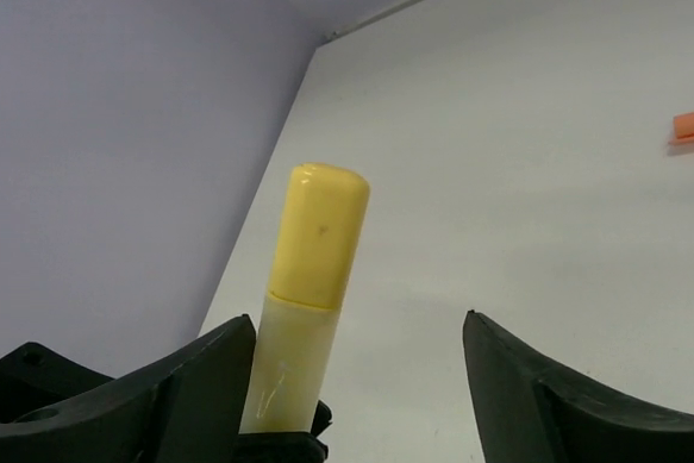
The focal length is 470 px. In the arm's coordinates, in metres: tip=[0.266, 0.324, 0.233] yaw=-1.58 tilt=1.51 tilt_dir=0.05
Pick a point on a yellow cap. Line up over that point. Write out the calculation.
Yellow cap: pixel (326, 199)
Spot straight below the gripper: (358, 326)
Offset right in the picture ≈ 0.016 m (measured in the arm's xy plane; from this camera angle, the point appears left of the landing spot)
Offset up in the picture ≈ 0.022 m
Picture right, in the arm's axes = (cos(yaw), sin(yaw)) = (cos(-1.58), sin(-1.58)) = (-0.009, -1.000)
Picture up, in the arm's axes = (-sin(yaw), cos(yaw)) = (1.000, -0.009)
Move = offset right * picture right + offset up * picture up = 0.016 * (-0.009, -1.000) + 0.022 * (1.000, -0.009) = (0.022, -0.016) m
Target = tip + move = (0.266, 0.324) + (0.022, -0.016) = (0.288, 0.308) m
Length of the move = sqrt(0.022^2 + (-0.016)^2) = 0.027 m
Lined up already (within 0.02 m)? 0.027 >= 0.02, so no
